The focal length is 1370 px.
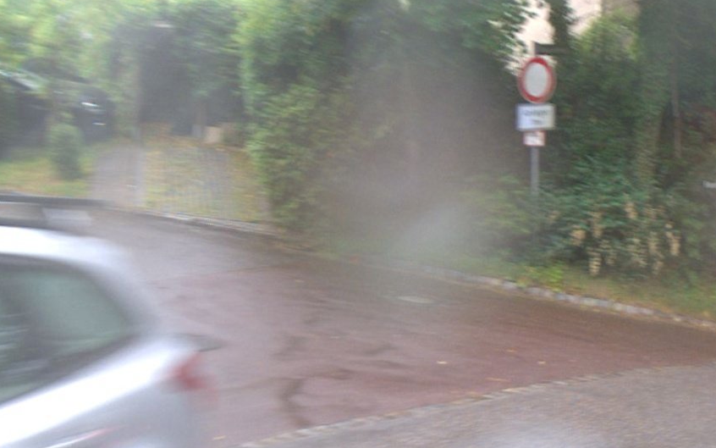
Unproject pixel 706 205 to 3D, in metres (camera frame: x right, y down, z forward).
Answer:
(4.86, -0.26, 18.72)

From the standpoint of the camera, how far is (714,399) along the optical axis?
11934 millimetres

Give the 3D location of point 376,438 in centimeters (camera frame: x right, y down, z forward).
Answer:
(12, 135, 911)

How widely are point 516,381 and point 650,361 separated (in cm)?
272

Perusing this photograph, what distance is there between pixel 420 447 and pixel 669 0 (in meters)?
10.6

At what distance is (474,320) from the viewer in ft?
48.9

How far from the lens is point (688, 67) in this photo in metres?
18.6

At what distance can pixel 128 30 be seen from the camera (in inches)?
1009

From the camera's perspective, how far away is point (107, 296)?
4.12 m

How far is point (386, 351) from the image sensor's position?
12.7 meters

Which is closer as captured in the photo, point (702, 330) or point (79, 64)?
point (702, 330)

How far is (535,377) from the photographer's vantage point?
1233 centimetres

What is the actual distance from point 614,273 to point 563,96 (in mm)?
2421

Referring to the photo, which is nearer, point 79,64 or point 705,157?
point 705,157

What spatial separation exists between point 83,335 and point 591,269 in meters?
14.5

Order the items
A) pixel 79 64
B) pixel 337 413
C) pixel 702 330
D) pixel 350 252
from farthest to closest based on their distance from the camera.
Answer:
pixel 79 64 > pixel 350 252 > pixel 702 330 > pixel 337 413

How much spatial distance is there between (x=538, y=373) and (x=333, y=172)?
24.2 ft

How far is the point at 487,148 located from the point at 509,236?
1.97 m

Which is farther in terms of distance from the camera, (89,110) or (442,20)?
(89,110)

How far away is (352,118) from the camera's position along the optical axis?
757 inches

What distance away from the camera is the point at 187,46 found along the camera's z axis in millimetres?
25584

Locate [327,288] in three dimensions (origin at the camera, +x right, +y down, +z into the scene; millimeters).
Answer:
(-342, 715, 16122)

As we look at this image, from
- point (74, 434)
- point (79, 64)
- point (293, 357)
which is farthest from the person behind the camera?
point (79, 64)
